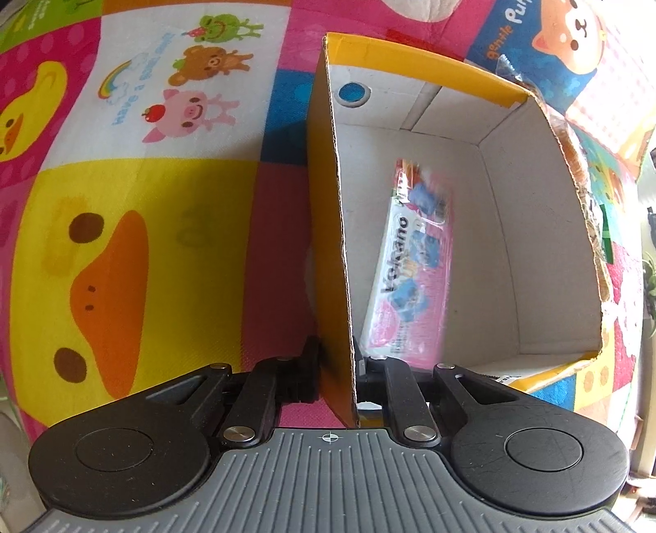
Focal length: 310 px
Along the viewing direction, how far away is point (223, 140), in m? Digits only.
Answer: 0.189
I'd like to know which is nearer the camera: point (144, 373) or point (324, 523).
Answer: point (324, 523)
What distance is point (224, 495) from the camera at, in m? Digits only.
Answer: 0.041
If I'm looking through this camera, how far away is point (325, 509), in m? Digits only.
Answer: 0.039
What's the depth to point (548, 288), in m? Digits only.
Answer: 0.166
